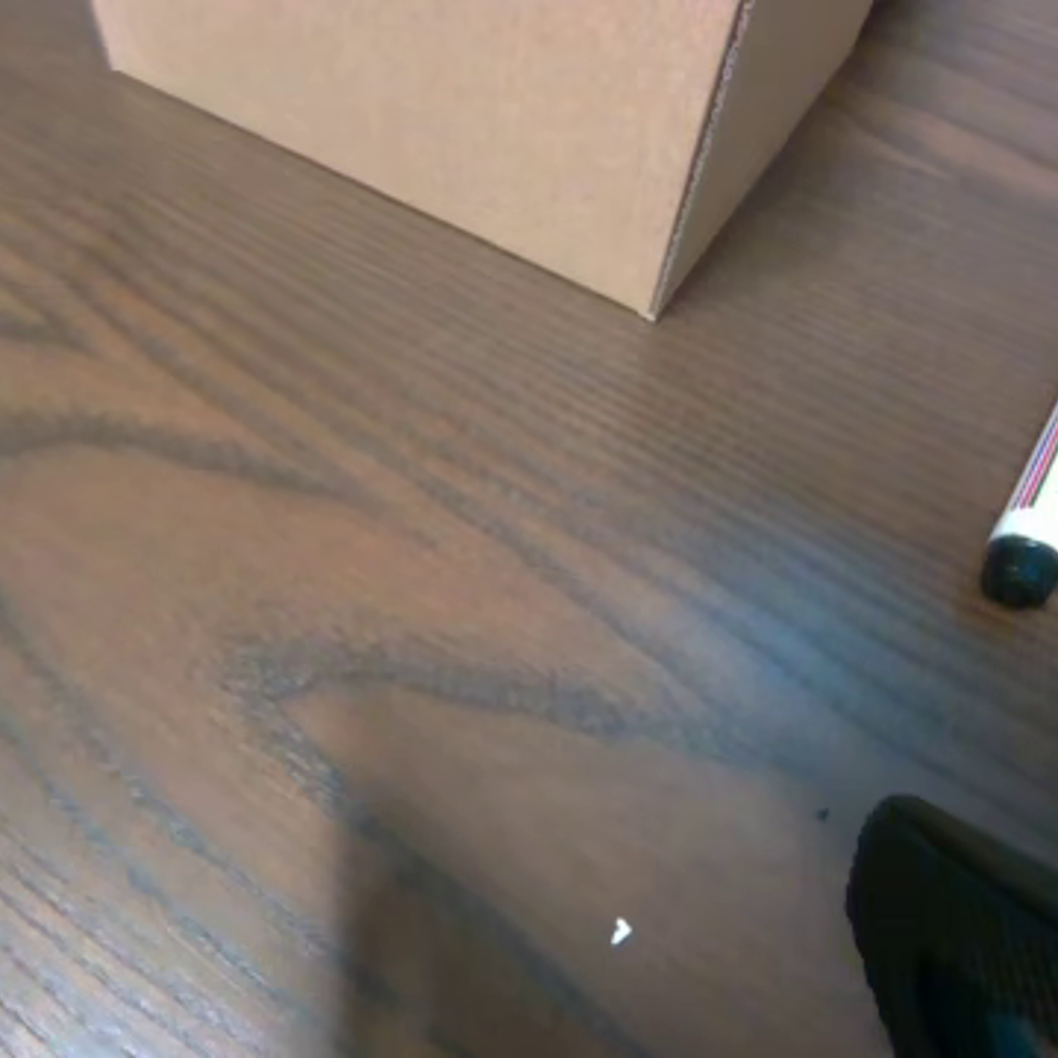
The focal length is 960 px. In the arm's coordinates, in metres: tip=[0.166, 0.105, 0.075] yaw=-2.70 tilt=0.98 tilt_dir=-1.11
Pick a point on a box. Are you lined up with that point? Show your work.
Box: pixel (574, 121)
Where the gripper would land if lowered vertically: (410, 976)
Gap right in the image ≈ 0.038 m
Gap up in the image ≈ 0.164 m
Image right, in the arm's axes = (cos(yaw), sin(yaw)) = (cos(-2.70), sin(-2.70)) = (-0.904, -0.427)
Image up, in the arm's axes = (-sin(yaw), cos(yaw)) = (0.427, -0.904)
Move = gap right × image right + gap up × image up = 0.038 × (-0.904, -0.427) + 0.164 × (0.427, -0.904) = (0.036, -0.164) m
Goal = tip + move = (0.166, 0.105) + (0.036, -0.164) = (0.202, -0.059) m
Distance to move = √(0.036² + (-0.164)²) = 0.168 m
Lined up (within 0.02 m)? 0.168 ≥ 0.02, so no
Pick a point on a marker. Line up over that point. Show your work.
Marker: pixel (1033, 553)
Where the gripper would land if lowered vertically: (410, 976)
Gap right in the image ≈ 0.126 m
Gap up in the image ≈ 0.075 m
Image right, in the arm's axes = (cos(yaw), sin(yaw)) = (cos(-2.70), sin(-2.70)) = (-0.904, -0.427)
Image up, in the arm's axes = (-sin(yaw), cos(yaw)) = (0.427, -0.904)
Move = gap right × image right + gap up × image up = 0.126 × (-0.904, -0.427) + 0.075 × (0.427, -0.904) = (-0.082, -0.122) m
Goal = tip + move = (0.166, 0.105) + (-0.082, -0.122) = (0.084, -0.017) m
Distance to move = √((-0.082)² + (-0.122)²) = 0.147 m
Already lined up (within 0.02 m)? 0.147 ≥ 0.02, so no
